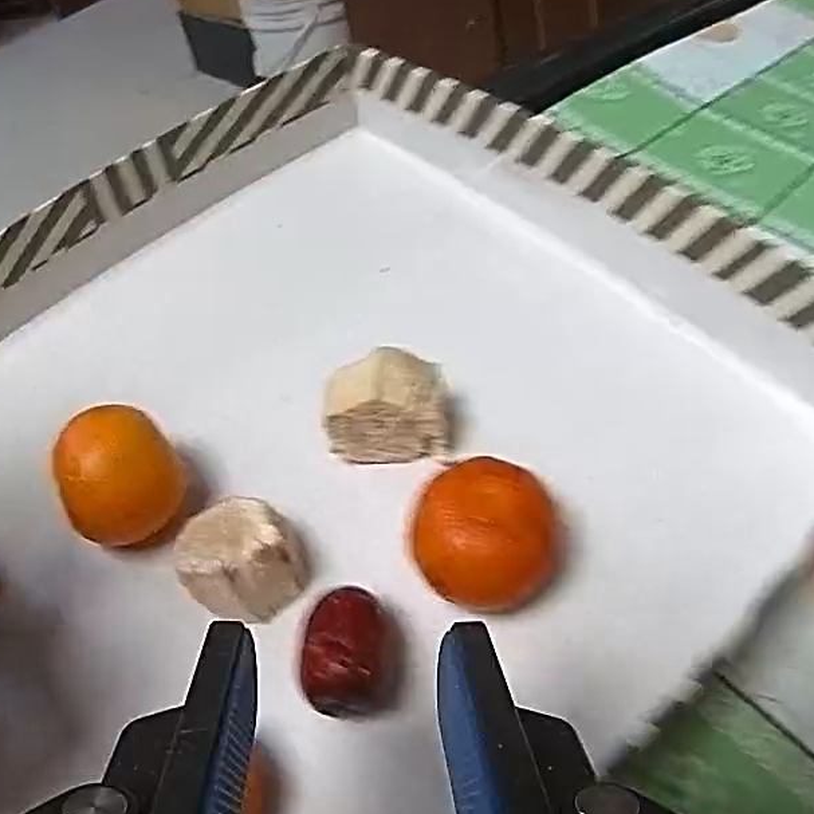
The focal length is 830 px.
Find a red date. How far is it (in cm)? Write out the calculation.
Location: (343, 669)
Opposite edges: (350, 586), (350, 716)
Apparent span = 716 - 586 = 130 px
True span: about 2.7 cm
Distance from the camera = focal length * true span / apparent span = 830 * 2.7 / 130 = 17.2 cm
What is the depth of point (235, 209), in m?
0.284
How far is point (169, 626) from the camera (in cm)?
19.0
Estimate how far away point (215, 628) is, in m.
0.117
